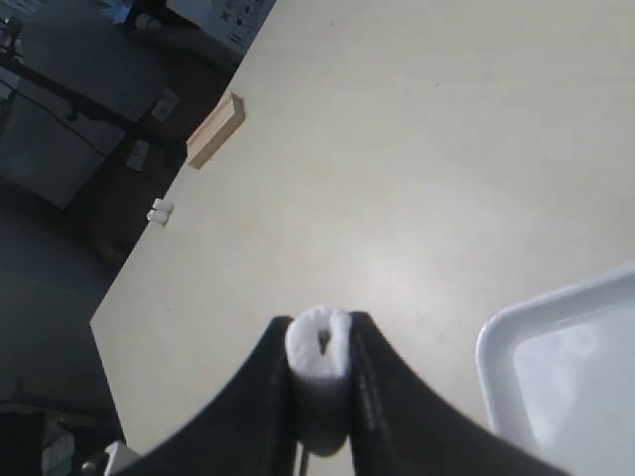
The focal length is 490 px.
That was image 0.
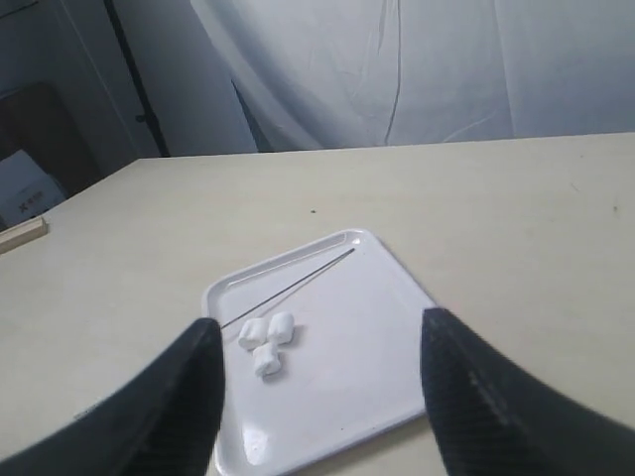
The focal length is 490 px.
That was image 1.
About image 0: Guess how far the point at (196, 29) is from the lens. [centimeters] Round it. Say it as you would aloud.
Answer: One hundred fifty centimetres
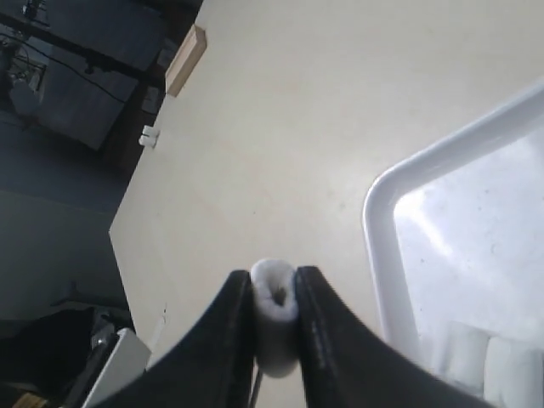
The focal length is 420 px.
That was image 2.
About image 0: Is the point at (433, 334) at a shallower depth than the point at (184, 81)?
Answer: Yes
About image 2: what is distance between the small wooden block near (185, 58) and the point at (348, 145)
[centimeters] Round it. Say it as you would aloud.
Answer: Forty-six centimetres
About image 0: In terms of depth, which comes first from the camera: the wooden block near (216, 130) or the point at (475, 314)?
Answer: The point at (475, 314)
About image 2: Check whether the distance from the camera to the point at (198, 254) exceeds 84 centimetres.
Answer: No
